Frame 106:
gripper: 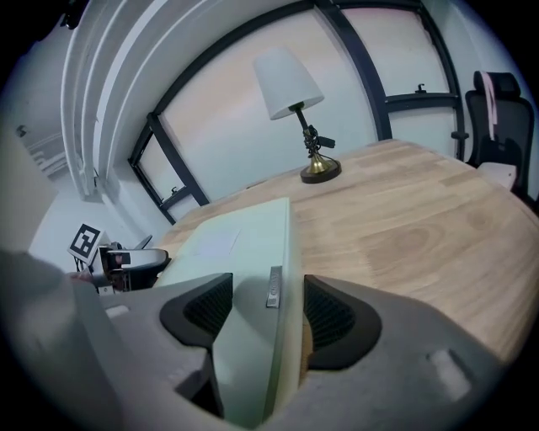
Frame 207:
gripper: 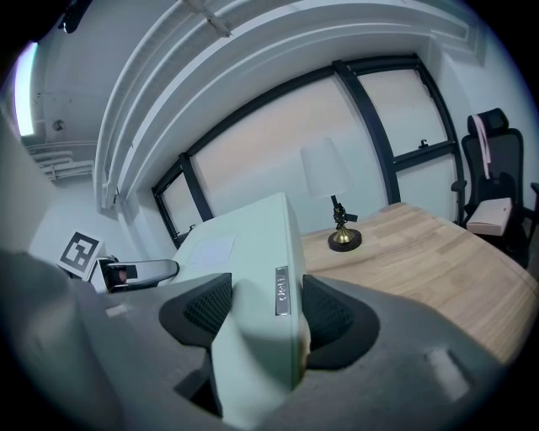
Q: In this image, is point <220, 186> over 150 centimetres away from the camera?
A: No.
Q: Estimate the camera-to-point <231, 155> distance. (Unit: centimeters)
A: 102.0 centimetres.
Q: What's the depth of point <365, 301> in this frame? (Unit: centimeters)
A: 4.6 centimetres.
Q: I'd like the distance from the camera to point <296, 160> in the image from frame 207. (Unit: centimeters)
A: 87.1 centimetres.
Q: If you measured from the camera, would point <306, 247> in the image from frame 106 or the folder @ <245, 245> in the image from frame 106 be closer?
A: The folder @ <245, 245> in the image from frame 106.
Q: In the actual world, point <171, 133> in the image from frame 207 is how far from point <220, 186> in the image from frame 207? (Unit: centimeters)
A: 64.2 centimetres.
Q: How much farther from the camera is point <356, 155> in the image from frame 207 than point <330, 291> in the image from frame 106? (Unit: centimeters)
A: 67.1 centimetres.
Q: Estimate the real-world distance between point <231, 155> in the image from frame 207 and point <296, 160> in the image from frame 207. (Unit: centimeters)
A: 55.9 centimetres.
